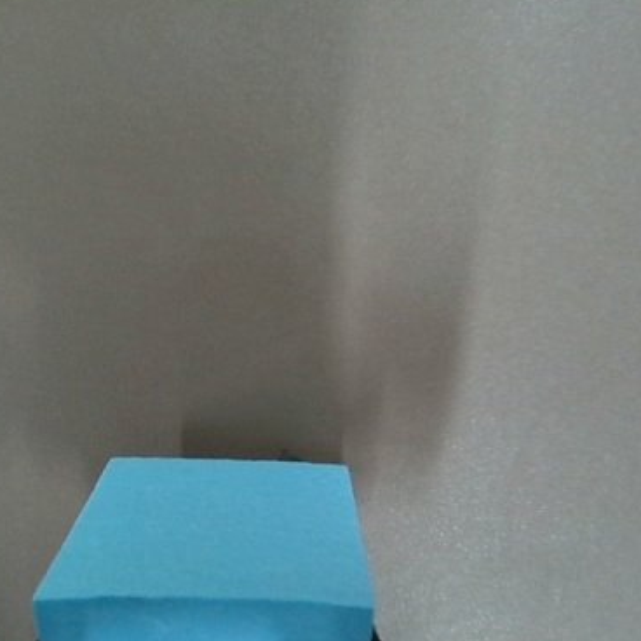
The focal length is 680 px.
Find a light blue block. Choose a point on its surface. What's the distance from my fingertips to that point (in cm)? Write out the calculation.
Where the fingertips would meet: at (219, 640), depth ≈ 16.4 cm
Light blue block: at (204, 600), depth ≈ 11.6 cm
Ahead = object depth - fingertip depth = 11.6 - 16.4 = -4.8 cm
Right of the fingertips ≈ 0.1 cm
Down from the fingertips ≈ -2.5 cm
Straight-line distance = √(ahead² + right² + down²) = √((-4.8)² + 0.1² + (-2.5)²) = 5.4 cm
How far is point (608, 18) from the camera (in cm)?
14.1
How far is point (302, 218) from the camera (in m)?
0.16
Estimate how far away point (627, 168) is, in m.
0.15
